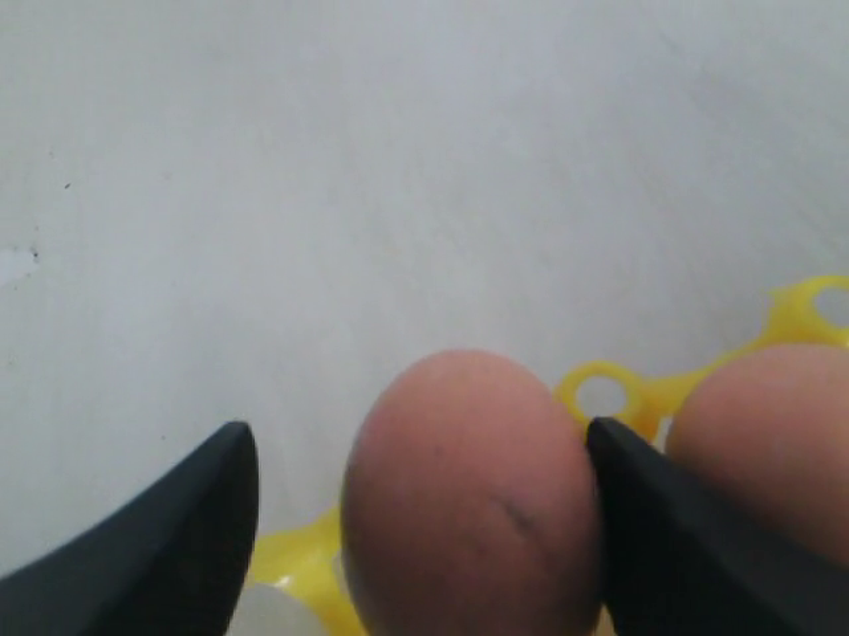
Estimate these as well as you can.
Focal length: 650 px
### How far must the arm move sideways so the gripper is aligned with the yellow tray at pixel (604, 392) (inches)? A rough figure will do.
Right by 2 inches

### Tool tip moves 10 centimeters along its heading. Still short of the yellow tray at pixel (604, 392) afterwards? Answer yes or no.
No

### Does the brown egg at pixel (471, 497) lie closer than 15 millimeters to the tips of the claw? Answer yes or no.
No

